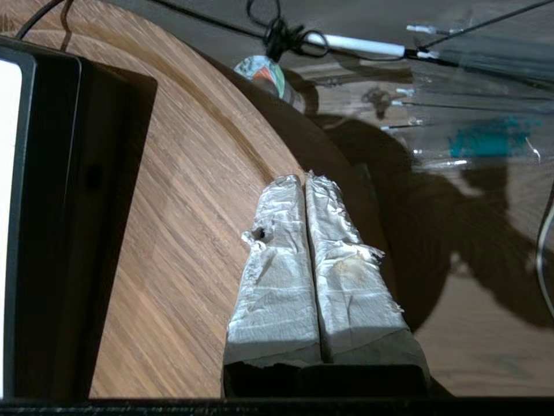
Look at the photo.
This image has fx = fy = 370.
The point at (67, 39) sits 17.8 cm from the camera.
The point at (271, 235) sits 9.5 cm from the camera.
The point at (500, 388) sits 71.2 cm from the camera.
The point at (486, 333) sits 70.2 cm from the camera.
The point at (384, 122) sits 68.9 cm from the camera.
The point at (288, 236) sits 9.4 cm from the camera.
